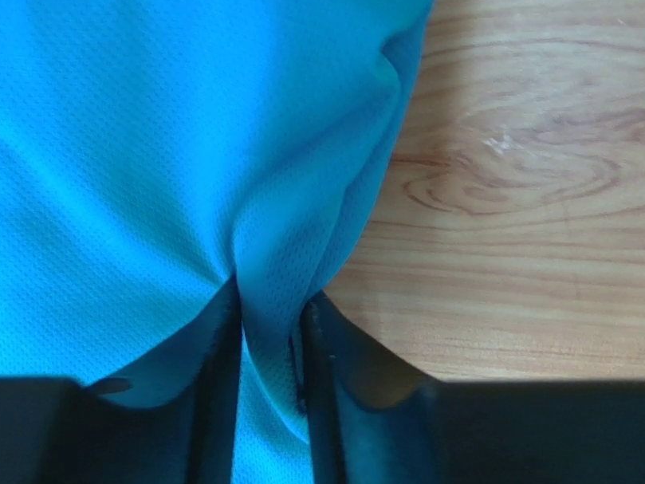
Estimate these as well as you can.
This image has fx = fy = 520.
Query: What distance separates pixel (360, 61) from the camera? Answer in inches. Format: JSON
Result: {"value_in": 4.1}
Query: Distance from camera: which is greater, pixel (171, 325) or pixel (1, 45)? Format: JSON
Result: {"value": "pixel (171, 325)"}
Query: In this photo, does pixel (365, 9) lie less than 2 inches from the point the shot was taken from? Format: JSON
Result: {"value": false}
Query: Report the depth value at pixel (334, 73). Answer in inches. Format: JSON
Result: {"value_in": 4.2}
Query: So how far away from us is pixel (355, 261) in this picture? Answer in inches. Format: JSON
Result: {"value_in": 5.7}
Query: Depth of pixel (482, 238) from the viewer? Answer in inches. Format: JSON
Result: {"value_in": 5.3}
